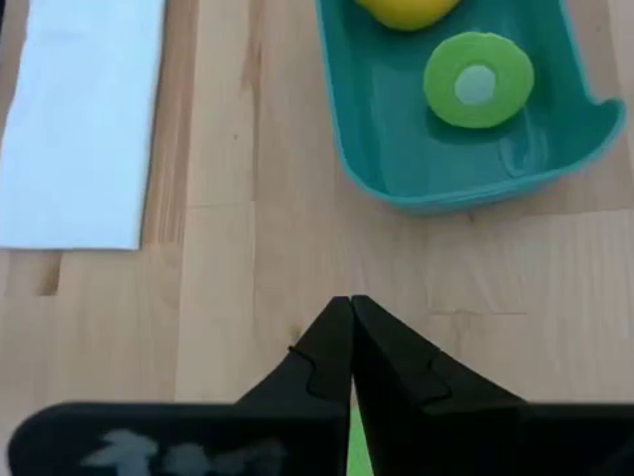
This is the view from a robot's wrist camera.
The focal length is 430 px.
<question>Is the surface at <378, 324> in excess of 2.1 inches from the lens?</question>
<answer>yes</answer>
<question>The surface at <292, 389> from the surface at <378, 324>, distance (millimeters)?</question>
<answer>It's about 31 millimeters.</answer>
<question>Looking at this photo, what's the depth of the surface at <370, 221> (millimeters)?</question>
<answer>That's 227 millimeters.</answer>
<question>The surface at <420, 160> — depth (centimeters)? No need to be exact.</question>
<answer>The depth is 22 centimeters.</answer>
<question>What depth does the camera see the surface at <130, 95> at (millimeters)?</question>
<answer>Estimated at 280 millimeters.</answer>
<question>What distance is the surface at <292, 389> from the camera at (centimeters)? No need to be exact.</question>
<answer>The camera is 6 centimeters from the surface at <292, 389>.</answer>
